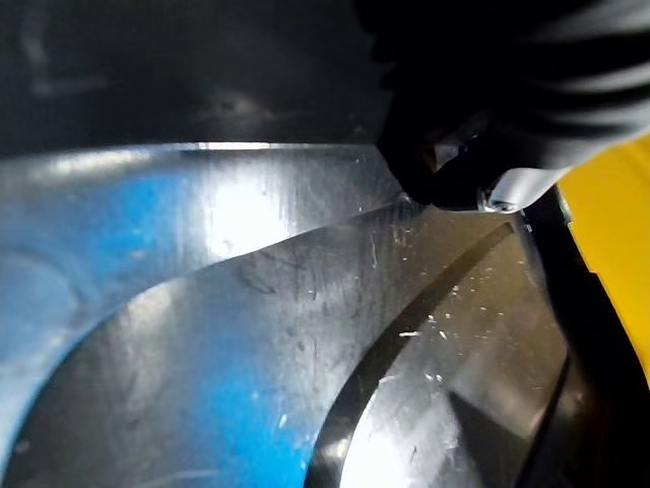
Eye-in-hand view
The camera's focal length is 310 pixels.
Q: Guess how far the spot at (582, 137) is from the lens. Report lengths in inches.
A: Somewhere near 3.6 inches.
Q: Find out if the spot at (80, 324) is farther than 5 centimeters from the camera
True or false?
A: true
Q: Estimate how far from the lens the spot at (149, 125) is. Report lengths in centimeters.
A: Approximately 9.7 centimeters.
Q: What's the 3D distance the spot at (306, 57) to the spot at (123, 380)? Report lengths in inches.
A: Best guess: 4.2 inches.
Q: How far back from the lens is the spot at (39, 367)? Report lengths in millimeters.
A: Close to 77 millimeters.
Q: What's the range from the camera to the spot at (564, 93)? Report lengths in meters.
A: About 0.085 meters.
